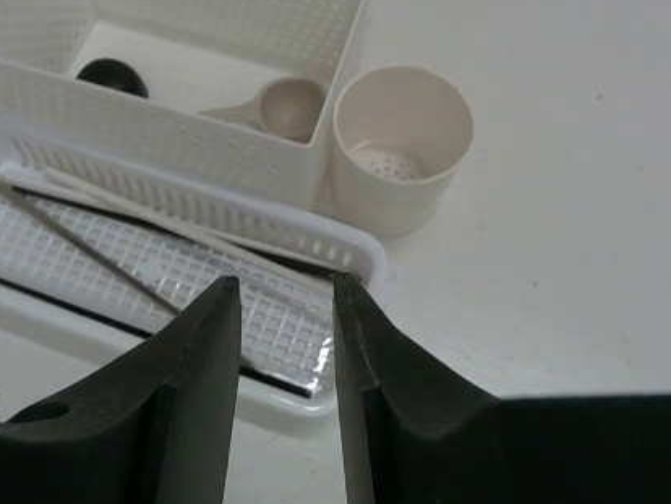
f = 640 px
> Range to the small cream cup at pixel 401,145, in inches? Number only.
16.6
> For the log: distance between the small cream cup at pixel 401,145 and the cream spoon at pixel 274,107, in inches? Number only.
3.4
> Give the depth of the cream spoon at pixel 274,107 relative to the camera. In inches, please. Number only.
16.0
